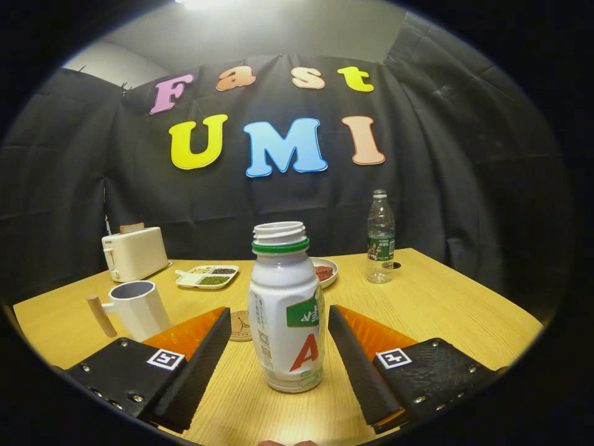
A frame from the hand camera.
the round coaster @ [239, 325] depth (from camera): 9.8 inches.
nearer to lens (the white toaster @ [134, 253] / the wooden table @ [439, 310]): The wooden table.
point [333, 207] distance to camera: 30.2 inches.
